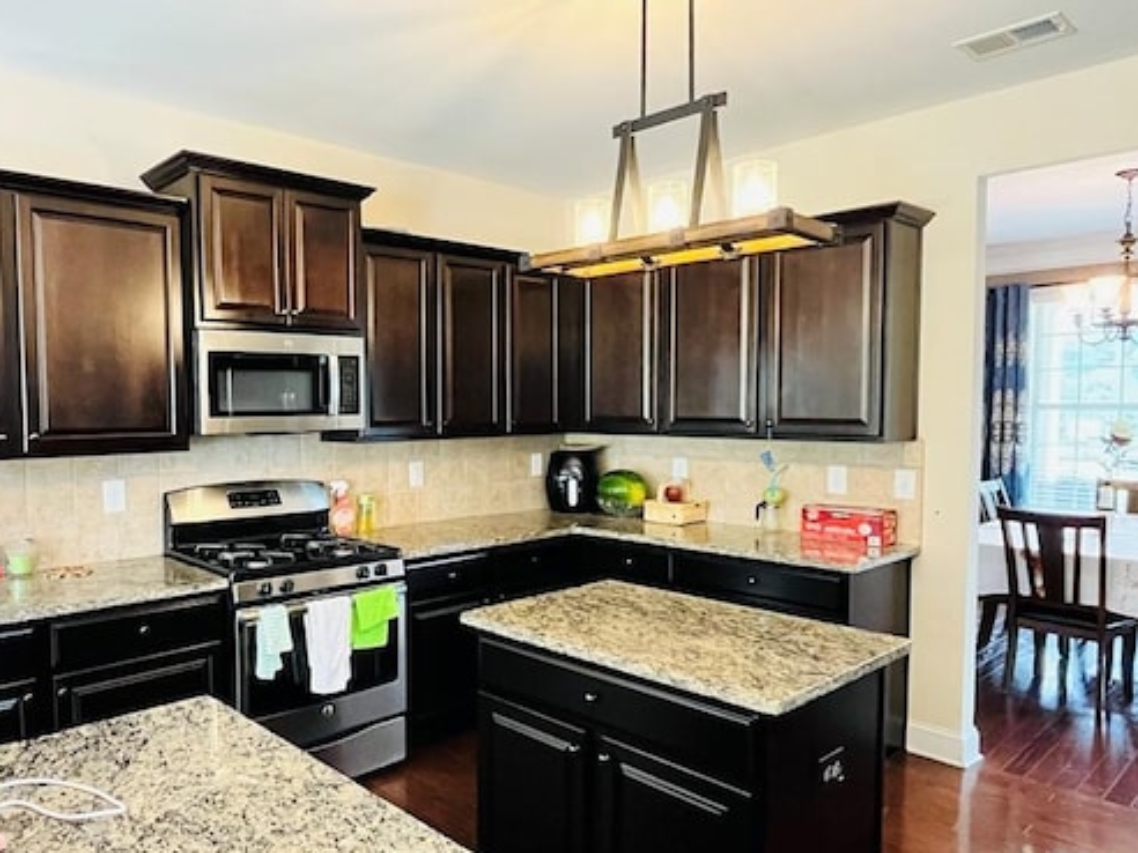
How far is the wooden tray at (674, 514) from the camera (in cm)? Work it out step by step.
Edges: (642, 512), (708, 514)
Real size ≈ 33.9 cm
Apparent size = √((708 − 642)² + (514 − 512)²) = 66 px
Focal length ≈ 850 px
Distance = focal length × real size ÷ apparent size = 850 × 33.9 ÷ 66 = 436.6 cm
